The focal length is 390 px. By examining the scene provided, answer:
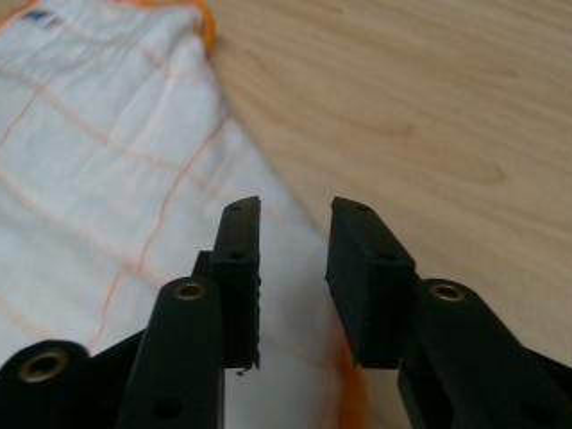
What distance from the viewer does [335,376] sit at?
0.421ft

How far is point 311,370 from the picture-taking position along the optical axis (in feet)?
0.421

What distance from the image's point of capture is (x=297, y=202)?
0.162 metres

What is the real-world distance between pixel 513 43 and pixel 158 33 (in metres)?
0.192

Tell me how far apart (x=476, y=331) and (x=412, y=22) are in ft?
0.683

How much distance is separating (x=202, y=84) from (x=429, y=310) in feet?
0.540

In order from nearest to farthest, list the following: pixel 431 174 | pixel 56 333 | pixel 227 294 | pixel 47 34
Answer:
1. pixel 227 294
2. pixel 56 333
3. pixel 431 174
4. pixel 47 34

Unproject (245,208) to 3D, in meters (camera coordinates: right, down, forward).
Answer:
(-0.010, -0.002, 0.096)

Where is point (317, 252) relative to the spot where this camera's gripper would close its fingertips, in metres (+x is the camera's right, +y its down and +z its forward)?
(0.011, 0.008, 0.034)

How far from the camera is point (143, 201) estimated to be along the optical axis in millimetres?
162

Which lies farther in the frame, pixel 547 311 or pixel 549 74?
pixel 549 74

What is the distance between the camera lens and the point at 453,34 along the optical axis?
21.7 centimetres

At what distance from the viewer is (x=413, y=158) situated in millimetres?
175

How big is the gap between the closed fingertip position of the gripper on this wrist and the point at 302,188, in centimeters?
5.7

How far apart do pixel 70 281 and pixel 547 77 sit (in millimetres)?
239

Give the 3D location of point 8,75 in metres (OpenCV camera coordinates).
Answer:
(-0.154, -0.077, 0.202)

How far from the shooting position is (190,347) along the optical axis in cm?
5.7

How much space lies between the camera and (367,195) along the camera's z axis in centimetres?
16.5

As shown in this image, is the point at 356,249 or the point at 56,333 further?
the point at 56,333

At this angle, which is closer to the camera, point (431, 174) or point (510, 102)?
point (431, 174)

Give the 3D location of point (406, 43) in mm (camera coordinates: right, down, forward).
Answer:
(65, -92, 214)

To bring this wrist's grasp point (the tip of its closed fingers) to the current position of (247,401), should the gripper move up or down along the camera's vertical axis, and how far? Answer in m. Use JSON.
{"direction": "down", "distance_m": 0.043}

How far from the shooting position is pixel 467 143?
0.179m

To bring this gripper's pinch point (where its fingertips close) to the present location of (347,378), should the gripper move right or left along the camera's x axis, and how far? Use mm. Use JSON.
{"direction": "right", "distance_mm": 20}

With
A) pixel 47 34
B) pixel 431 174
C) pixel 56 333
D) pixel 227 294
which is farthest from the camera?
pixel 47 34

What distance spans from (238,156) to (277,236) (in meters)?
0.045

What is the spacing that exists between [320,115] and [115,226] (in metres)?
0.106
